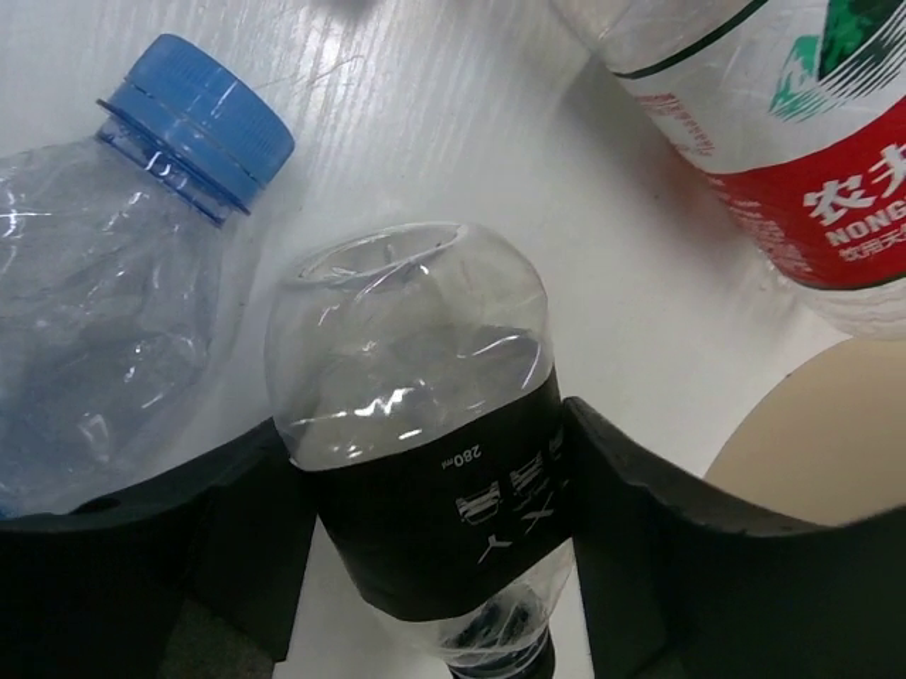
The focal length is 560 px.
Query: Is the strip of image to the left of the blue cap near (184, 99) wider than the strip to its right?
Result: no
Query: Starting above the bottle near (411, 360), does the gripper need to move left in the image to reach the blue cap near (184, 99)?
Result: yes
